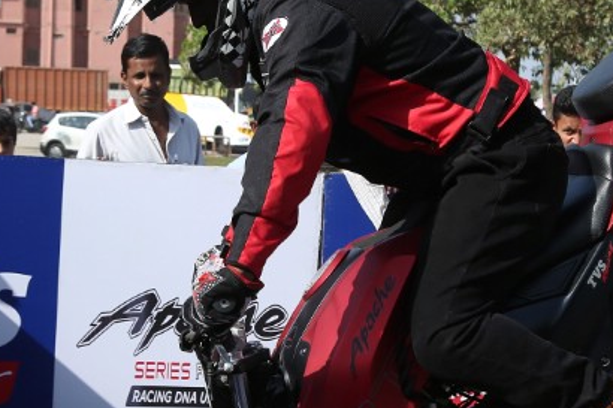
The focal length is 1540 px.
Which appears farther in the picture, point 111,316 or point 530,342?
point 111,316

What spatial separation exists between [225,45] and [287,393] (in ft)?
2.88

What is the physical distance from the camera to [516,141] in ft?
12.8

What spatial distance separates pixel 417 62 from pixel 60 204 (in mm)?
3272

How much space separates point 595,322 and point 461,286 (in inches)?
17.8

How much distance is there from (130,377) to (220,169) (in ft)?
3.31

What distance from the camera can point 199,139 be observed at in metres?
8.02

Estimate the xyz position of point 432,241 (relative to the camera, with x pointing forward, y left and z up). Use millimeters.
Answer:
(3897, -321, -95)

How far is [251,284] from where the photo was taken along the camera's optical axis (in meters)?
3.51

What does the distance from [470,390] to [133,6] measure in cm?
132

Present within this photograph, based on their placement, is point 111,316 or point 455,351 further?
point 111,316

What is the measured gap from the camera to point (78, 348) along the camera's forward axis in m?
6.78

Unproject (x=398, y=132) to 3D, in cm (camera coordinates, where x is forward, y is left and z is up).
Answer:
(387, -23, 18)

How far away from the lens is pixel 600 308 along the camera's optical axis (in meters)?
4.05

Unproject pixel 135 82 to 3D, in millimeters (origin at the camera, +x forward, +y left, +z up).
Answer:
(7605, 838, 591)

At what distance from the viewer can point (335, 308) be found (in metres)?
3.88

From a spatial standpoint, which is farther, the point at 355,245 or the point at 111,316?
the point at 111,316

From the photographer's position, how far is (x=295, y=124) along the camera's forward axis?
3.53m

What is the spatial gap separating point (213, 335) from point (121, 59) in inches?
173

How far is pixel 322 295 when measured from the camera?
13.0 ft

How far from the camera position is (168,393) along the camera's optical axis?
6.85 m
